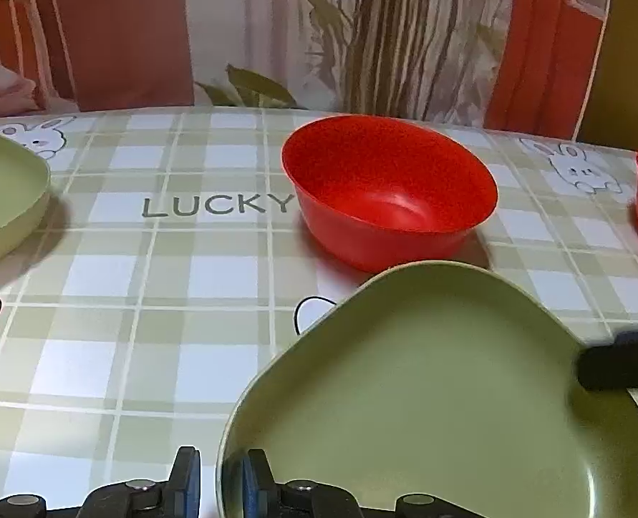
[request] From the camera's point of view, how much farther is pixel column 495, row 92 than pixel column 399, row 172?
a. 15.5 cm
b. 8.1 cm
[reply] a.
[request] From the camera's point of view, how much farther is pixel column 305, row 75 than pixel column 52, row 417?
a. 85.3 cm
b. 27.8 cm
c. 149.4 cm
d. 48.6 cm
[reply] b.
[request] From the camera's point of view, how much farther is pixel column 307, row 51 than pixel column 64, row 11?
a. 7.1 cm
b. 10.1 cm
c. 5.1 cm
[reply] a.
